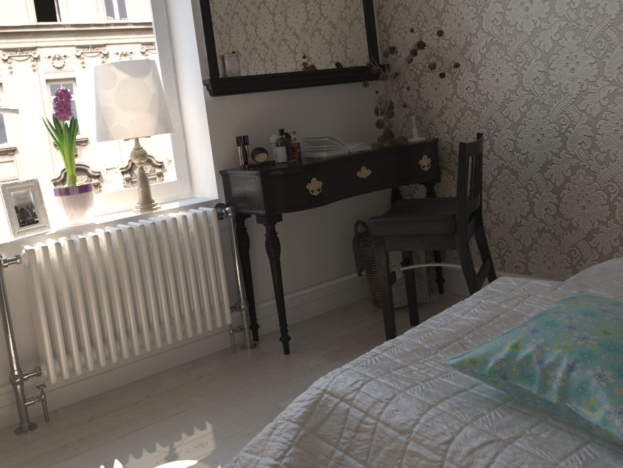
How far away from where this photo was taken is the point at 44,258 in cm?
232

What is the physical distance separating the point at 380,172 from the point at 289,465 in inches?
76.5

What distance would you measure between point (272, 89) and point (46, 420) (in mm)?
1723

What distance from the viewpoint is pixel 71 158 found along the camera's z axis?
8.46ft

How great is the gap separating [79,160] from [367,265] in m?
1.46

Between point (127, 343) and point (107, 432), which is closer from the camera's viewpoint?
point (107, 432)

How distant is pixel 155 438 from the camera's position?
7.31 ft

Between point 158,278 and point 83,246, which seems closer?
point 83,246

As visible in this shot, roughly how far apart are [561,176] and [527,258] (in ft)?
1.44

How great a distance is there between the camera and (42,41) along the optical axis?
8.60 ft

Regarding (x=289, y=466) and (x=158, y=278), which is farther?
(x=158, y=278)

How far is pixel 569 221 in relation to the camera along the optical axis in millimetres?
2786

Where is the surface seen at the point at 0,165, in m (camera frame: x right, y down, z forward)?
(-1.29, -0.28, 2.57)

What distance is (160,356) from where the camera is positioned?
9.18 feet

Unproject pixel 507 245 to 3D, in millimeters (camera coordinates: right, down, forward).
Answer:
(938, 53, 3075)

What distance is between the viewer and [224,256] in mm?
2962

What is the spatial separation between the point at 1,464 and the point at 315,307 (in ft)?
5.23

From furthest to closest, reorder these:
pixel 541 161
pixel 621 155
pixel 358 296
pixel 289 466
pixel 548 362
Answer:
pixel 358 296 → pixel 541 161 → pixel 621 155 → pixel 289 466 → pixel 548 362

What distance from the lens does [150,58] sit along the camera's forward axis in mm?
2916

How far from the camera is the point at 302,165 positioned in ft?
8.73

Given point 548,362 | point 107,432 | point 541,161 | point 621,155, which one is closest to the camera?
point 548,362

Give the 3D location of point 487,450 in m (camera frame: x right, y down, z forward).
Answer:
(0.27, 0.33, 1.02)

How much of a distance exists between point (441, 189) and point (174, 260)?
1455 millimetres
